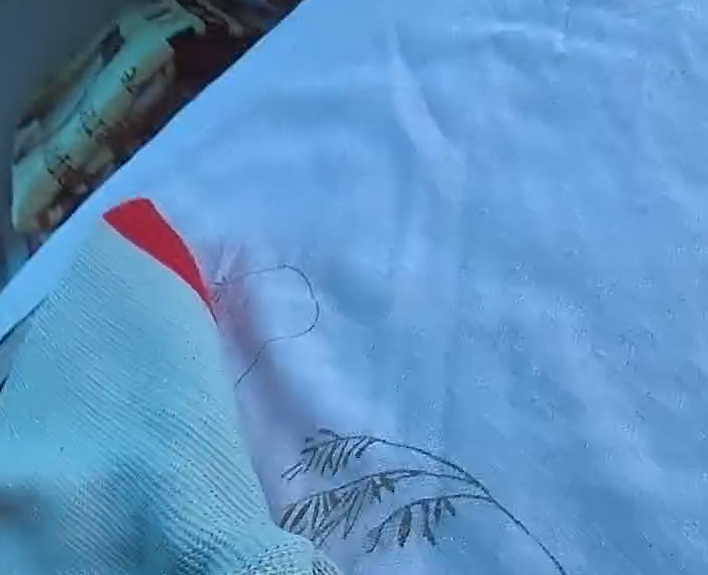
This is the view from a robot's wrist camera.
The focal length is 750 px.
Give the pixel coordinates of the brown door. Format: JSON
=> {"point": null}
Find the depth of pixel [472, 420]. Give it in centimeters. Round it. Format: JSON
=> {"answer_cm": 15}
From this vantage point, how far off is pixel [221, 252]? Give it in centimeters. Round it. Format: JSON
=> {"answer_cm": 26}
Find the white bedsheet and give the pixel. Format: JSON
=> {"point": [655, 201]}
